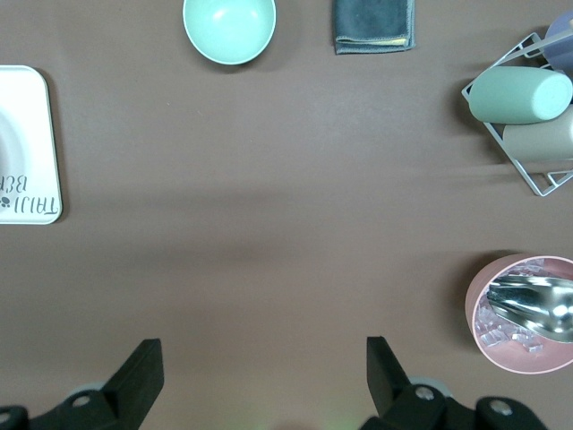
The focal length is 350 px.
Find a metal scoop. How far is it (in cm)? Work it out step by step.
Location: (537, 305)
Edges: (529, 330), (532, 276)
Apparent size = sqrt((532 - 529)^2 + (330 - 276)^2) = 54 px
Actual size ≈ 8.8 cm
Depth = focal length * actual size / apparent size = 350 * 8.8 / 54 = 57.0 cm
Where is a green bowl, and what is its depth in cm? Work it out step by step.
Location: (229, 26)
Edges: (186, 32), (273, 32)
Apparent size = 273 - 186 = 87 px
Actual size ≈ 13.1 cm
Depth = focal length * actual size / apparent size = 350 * 13.1 / 87 = 52.7 cm
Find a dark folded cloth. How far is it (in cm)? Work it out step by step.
Location: (374, 23)
Edges: (333, 27), (414, 27)
Apparent size = 414 - 333 = 81 px
Actual size ≈ 12.4 cm
Depth = focal length * actual size / apparent size = 350 * 12.4 / 81 = 53.6 cm
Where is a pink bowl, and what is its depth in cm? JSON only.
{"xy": [501, 348], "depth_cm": 57.6}
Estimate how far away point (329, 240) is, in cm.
61.0
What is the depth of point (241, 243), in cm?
61.7
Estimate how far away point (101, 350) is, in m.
0.668
